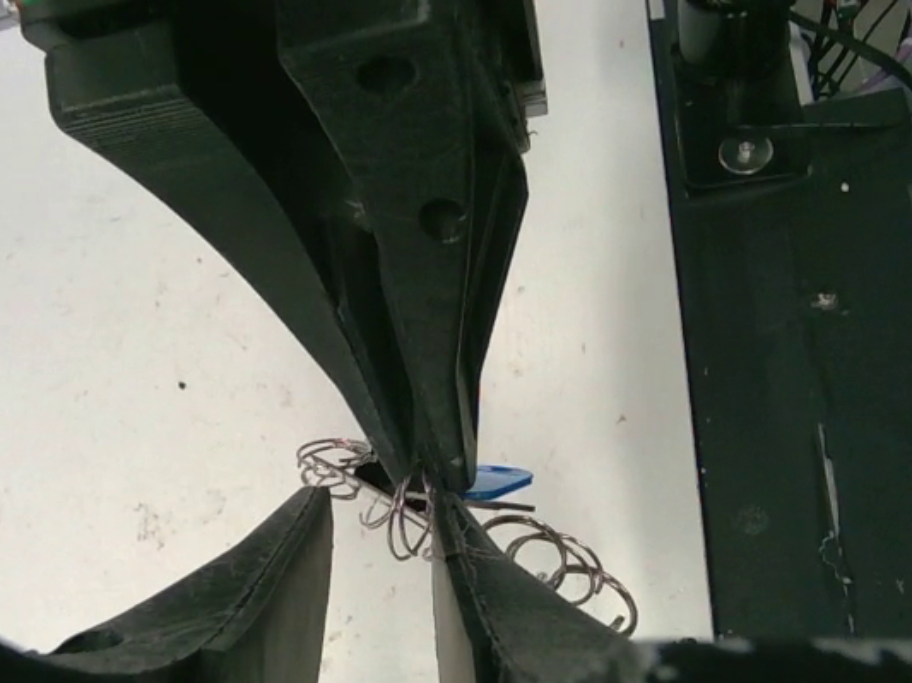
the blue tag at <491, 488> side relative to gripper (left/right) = right
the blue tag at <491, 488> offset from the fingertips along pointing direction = 2.6 cm
